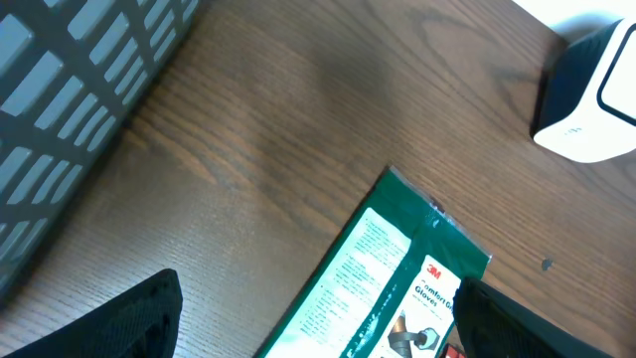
From the current fingertip position, the green glove packet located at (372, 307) is reached by moving 4.3cm to the right, 14.2cm down and 12.4cm forward.
